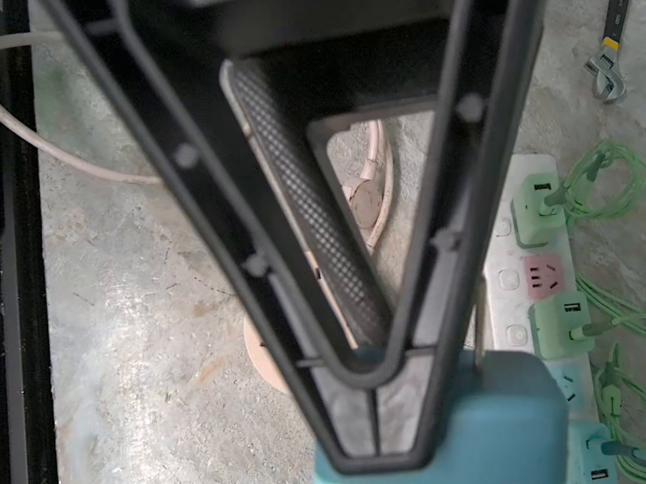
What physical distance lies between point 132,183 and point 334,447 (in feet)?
1.091

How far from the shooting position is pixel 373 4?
0.191 ft

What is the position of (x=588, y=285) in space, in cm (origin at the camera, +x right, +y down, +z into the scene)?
(23.4, 3.5, 34.1)

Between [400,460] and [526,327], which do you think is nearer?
[400,460]

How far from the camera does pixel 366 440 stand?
0.061 metres

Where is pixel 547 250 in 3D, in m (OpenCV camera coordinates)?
(0.182, 0.006, 0.323)

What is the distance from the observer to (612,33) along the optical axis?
0.410 meters

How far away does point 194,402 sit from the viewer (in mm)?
333

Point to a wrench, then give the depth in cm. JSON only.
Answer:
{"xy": [612, 33], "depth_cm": 41.0}

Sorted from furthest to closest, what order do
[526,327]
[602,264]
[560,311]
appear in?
[602,264] → [526,327] → [560,311]

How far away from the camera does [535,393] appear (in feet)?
0.195

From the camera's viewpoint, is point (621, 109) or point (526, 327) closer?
point (526, 327)

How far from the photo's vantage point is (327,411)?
0.063 meters

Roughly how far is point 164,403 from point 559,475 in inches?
12.63

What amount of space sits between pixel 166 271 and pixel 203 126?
319 mm

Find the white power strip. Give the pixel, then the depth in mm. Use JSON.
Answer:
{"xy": [508, 278], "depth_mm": 318}

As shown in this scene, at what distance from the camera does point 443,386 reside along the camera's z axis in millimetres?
57

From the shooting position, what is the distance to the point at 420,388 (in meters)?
0.058

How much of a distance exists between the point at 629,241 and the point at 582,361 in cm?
13.5
